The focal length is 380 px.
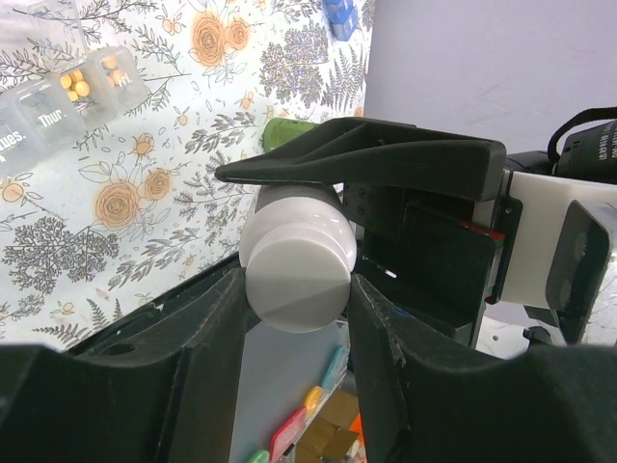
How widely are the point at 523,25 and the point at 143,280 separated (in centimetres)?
61.8

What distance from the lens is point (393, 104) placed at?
680mm

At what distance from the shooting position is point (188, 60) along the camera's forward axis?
1.091 ft

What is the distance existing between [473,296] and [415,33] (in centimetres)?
59.1

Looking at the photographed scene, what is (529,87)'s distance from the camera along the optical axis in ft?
1.87

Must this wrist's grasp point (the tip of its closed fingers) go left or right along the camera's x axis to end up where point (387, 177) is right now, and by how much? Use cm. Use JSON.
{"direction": "right", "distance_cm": 3.8}

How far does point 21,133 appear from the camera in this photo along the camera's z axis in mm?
221

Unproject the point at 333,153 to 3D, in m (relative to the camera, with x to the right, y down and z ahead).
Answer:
(0.016, -0.040, 0.185)

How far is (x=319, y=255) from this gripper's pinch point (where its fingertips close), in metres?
0.02

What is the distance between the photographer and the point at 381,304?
0.11 meters

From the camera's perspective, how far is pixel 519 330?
1.454 feet

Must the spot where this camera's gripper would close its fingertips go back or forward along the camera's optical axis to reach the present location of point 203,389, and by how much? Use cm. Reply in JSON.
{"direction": "back", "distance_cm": 6.5}

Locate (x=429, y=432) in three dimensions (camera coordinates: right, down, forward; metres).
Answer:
(0.021, 0.032, 0.062)

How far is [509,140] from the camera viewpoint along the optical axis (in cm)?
60.8

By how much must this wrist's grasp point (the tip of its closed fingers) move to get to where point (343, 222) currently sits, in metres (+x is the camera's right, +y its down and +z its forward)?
(0.019, -0.023, 0.006)

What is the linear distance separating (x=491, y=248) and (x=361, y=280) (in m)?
0.06

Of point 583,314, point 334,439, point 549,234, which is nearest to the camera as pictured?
point 583,314

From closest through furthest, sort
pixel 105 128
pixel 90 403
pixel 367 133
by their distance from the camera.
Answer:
pixel 90 403 < pixel 367 133 < pixel 105 128

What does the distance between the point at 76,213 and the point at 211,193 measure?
0.14 meters

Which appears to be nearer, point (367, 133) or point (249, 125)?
point (367, 133)

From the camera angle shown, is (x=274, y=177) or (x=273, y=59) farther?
(x=273, y=59)

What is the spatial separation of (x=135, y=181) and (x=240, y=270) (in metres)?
0.23

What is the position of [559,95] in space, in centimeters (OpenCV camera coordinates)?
(38.3, -20.6, 55.4)

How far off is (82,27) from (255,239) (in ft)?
0.73

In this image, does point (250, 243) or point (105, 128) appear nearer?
point (250, 243)

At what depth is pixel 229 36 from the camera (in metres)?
0.36

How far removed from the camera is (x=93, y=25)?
0.26 metres
